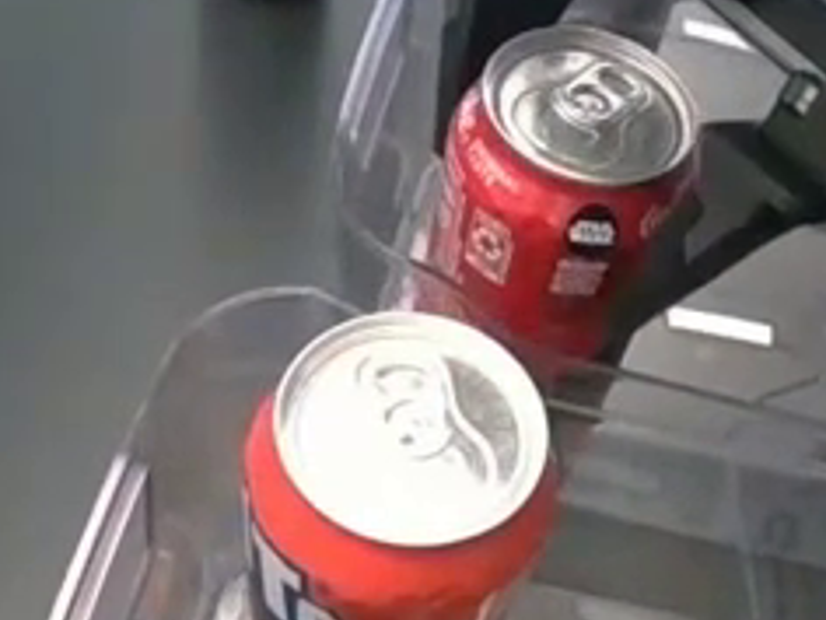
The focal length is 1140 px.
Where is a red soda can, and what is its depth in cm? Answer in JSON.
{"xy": [400, 436], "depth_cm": 22.8}
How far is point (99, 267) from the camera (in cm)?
38.9
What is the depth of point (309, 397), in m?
0.229
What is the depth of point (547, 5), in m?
0.293
